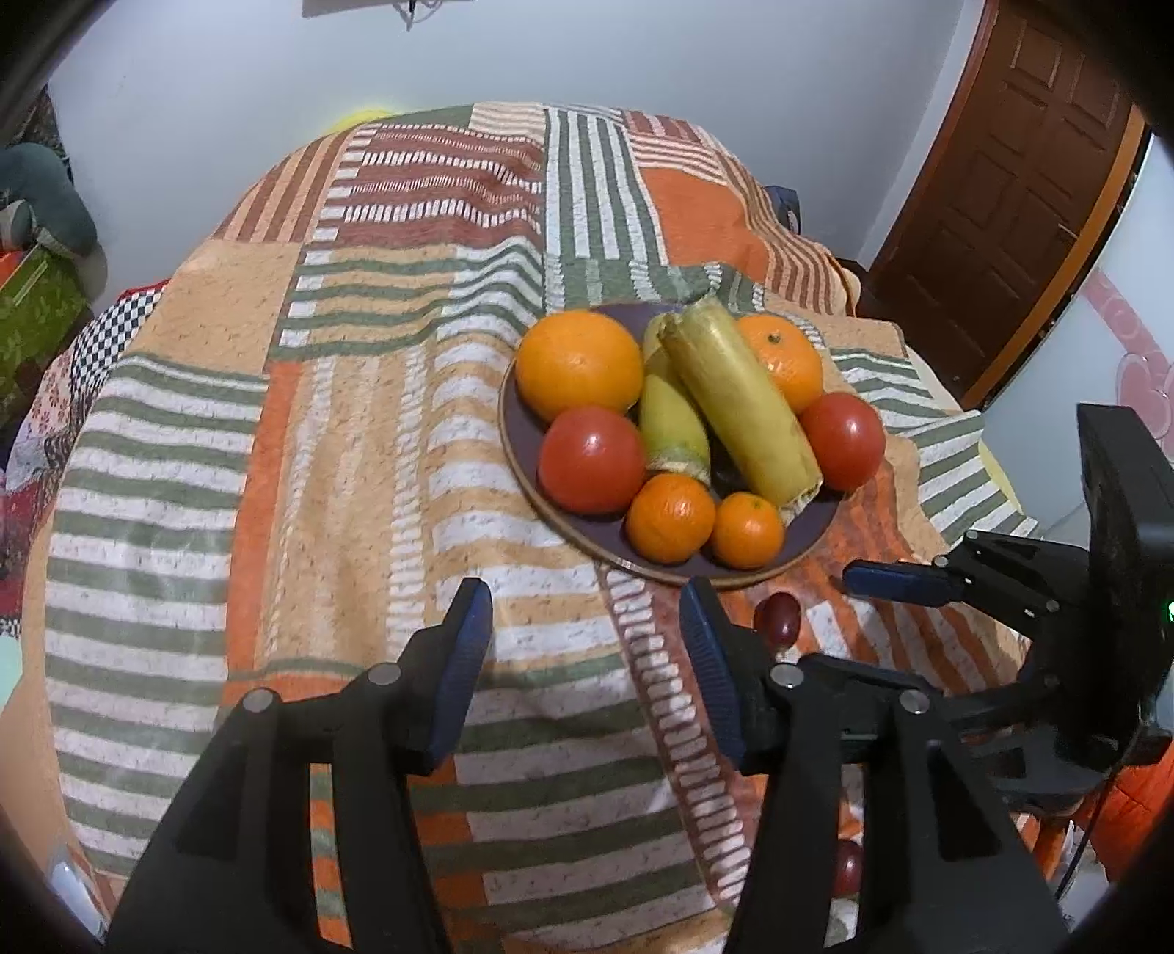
Tell me the coordinates of the red grape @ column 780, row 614 in the camera's frame of reference, where the axes are x right, y down, z forward, in m. -> [0.079, 0.058, 0.168]
